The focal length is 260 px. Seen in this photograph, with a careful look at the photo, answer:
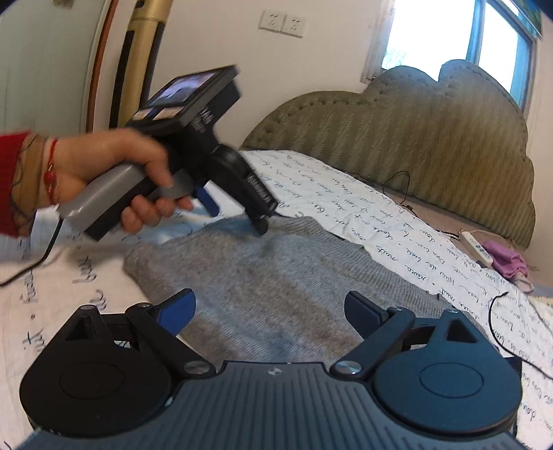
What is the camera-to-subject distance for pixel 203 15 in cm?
70.5

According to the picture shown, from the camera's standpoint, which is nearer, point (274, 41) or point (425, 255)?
point (425, 255)

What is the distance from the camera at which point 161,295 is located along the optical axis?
197 mm

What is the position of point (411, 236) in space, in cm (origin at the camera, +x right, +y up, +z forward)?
(30.3, -1.0, 50.7)

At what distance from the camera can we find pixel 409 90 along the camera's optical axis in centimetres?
82.9

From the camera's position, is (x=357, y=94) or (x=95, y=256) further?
(x=357, y=94)

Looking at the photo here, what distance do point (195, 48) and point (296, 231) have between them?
88.1cm

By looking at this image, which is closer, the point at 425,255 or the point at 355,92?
the point at 425,255

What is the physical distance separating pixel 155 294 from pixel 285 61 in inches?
37.36

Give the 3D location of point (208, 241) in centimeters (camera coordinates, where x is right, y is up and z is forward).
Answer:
(-7.1, -1.0, 27.8)

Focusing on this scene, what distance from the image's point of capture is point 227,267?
0.862 feet

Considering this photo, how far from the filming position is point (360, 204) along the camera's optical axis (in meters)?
0.588

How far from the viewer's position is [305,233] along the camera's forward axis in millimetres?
354

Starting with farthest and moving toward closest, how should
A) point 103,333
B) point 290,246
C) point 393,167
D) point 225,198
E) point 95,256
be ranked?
point 393,167 → point 225,198 → point 290,246 → point 95,256 → point 103,333

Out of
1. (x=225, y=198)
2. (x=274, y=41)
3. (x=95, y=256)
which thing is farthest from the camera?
(x=274, y=41)

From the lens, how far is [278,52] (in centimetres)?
80.4

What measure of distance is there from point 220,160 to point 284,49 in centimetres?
87.0

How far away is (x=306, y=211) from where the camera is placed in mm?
467

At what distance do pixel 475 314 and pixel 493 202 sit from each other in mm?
1229

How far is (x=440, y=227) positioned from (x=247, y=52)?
1.008m

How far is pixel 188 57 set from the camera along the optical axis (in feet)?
2.574

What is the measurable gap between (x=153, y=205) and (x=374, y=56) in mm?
1061

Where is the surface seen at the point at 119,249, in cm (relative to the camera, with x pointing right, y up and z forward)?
(-16.6, -1.8, 24.3)
